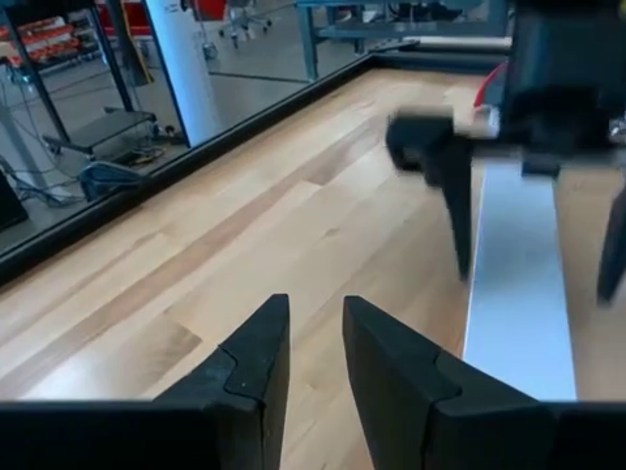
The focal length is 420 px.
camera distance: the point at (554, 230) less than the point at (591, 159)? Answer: nope
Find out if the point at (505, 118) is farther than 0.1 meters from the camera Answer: yep
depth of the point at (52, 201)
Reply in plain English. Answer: Somewhere near 2.630 meters.
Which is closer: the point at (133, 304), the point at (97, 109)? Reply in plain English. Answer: I'd say the point at (133, 304).
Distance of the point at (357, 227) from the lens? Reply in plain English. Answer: The point at (357, 227) sits about 0.354 meters away.
